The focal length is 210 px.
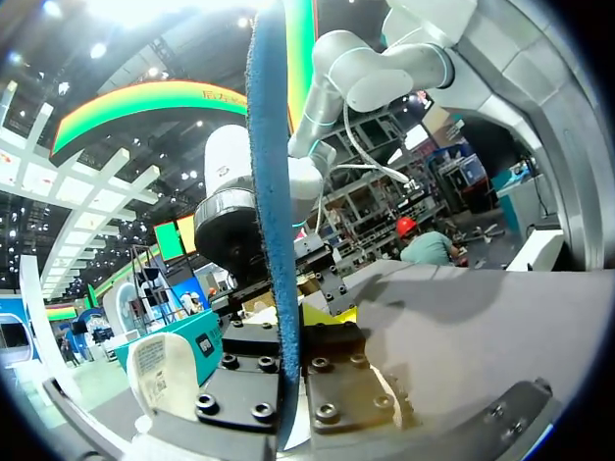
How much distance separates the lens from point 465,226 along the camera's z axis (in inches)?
112.29

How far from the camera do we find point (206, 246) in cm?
15.6

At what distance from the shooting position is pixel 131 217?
5.108 m

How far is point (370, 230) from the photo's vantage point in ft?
7.887

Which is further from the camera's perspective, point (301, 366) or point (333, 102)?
point (333, 102)

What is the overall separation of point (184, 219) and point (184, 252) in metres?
1.286

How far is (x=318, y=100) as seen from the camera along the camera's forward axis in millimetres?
424

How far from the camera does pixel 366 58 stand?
269 mm

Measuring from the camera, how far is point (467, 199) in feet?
11.096

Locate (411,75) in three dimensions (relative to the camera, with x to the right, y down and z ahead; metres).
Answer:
(0.212, -0.311, 0.291)

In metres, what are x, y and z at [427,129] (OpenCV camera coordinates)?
(3.911, -3.239, 5.358)

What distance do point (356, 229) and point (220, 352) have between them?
2.119 meters

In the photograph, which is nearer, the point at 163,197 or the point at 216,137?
the point at 216,137

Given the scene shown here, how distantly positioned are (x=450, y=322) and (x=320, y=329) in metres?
0.244

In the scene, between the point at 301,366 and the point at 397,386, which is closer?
the point at 301,366

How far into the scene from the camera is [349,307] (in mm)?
153

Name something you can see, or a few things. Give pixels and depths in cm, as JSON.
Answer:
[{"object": "insole", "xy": [270, 189], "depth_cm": 5.3}]

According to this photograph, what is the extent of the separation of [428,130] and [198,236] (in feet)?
23.964
